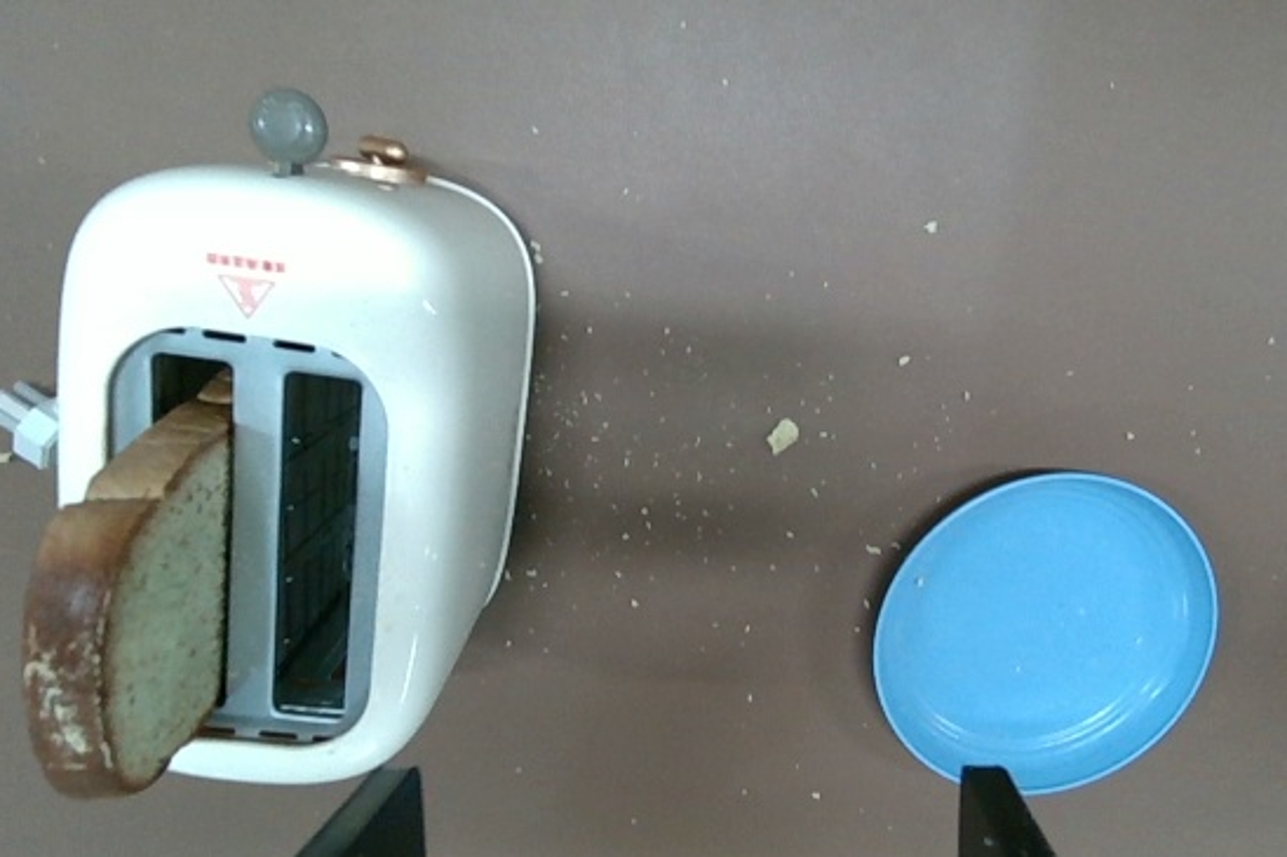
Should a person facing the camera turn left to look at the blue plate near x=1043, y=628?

yes

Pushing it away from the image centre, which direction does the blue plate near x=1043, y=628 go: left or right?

right

